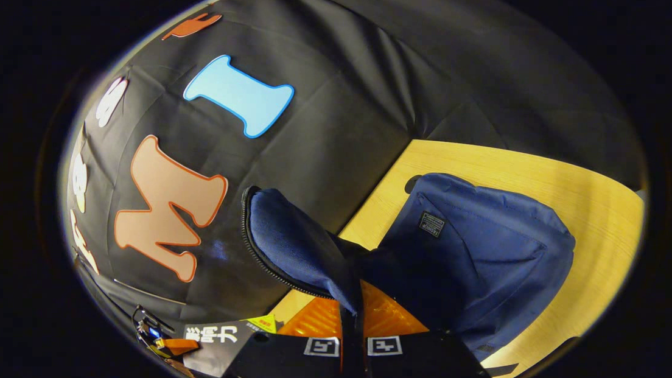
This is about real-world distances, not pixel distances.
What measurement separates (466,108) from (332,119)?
0.44m

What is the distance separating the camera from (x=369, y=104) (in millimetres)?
467

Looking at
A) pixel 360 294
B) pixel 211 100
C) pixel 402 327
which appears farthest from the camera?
pixel 211 100

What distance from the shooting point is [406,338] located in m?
0.05

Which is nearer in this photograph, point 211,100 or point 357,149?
point 211,100

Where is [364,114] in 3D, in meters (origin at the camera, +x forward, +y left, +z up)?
(0.474, -0.073, 0.224)

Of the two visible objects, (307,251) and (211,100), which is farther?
(211,100)

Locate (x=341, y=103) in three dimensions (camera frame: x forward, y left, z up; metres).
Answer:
(0.441, -0.009, 0.243)

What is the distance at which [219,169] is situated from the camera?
375mm

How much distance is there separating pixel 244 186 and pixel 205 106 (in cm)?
23.9

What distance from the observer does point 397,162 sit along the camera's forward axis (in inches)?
21.66

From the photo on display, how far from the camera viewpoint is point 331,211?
1.713ft

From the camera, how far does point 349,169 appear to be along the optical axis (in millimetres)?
506

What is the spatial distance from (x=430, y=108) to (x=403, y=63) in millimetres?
181

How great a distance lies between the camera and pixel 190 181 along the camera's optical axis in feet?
1.13

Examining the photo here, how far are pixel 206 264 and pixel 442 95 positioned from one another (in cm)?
87.9

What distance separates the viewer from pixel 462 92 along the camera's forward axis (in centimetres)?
45.2

